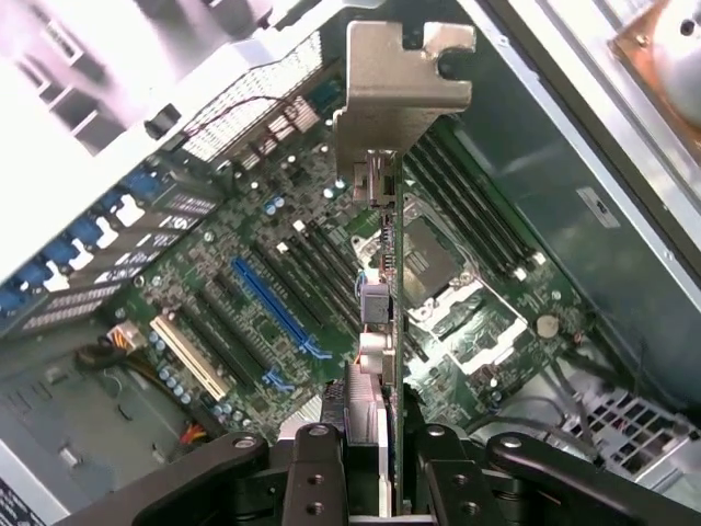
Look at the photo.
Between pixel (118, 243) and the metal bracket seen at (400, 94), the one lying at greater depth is pixel (118, 243).
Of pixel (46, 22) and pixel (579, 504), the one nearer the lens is pixel (579, 504).
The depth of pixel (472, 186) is 14.1 in.
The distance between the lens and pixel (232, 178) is 13.9 in.
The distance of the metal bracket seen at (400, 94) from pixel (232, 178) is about 11.6 in.
